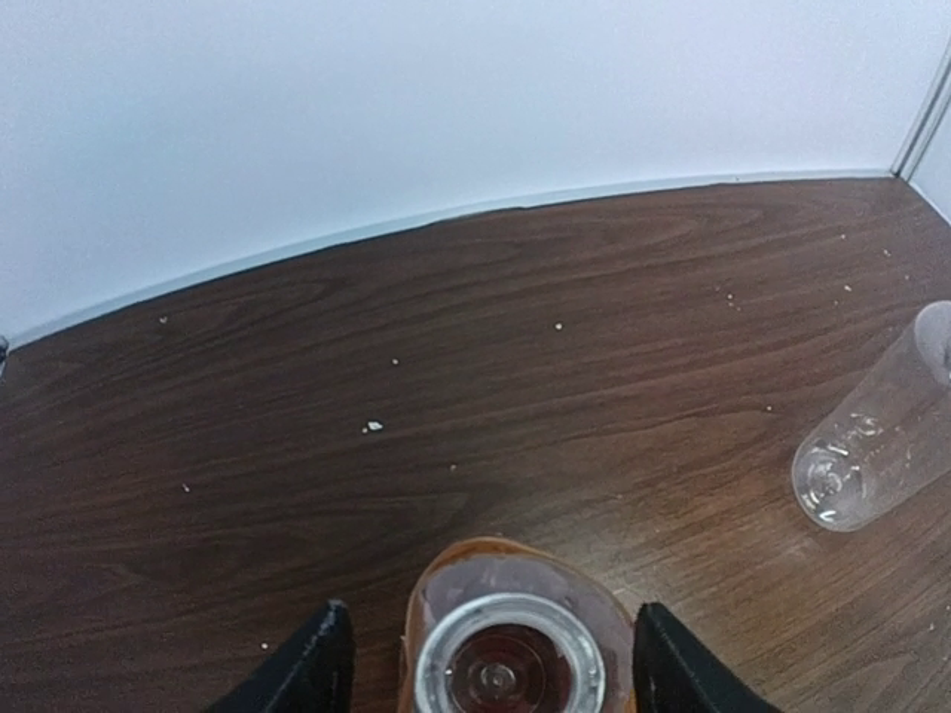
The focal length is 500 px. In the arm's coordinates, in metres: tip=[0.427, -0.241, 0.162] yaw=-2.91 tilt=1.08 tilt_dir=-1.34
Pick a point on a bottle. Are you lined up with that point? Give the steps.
Bottle: at (877, 449)
Going straight down, the gripper lands at: (492, 671)
Gap right in the image: about 0.189 m
Gap up in the image: about 0.074 m
Image right, in the arm's axes = (cos(yaw), sin(yaw)) = (cos(-2.91), sin(-2.91)) = (-0.973, -0.230)
Image up, in the arm's axes = (-sin(yaw), cos(yaw)) = (0.230, -0.973)
Move = gap right * image right + gap up * image up = 0.189 * (-0.973, -0.230) + 0.074 * (0.230, -0.973) = (-0.167, -0.115) m
Goal = tip + move = (0.427, -0.241) + (-0.167, -0.115) = (0.260, -0.356) m
Distance to move = sqrt((-0.167)^2 + (-0.115)^2) = 0.203 m
Lined up (within 0.02 m)? 0.203 >= 0.02, so no
